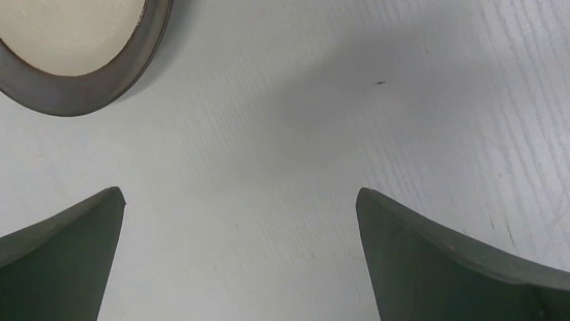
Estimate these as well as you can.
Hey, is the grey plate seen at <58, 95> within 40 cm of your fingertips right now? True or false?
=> True.
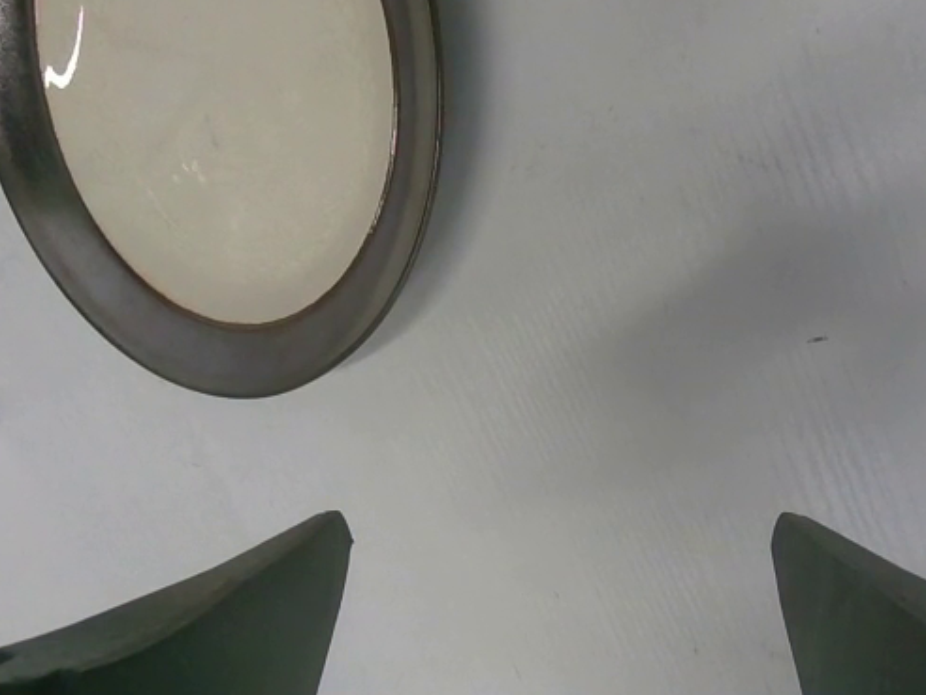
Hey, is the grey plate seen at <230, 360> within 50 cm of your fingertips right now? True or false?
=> True.
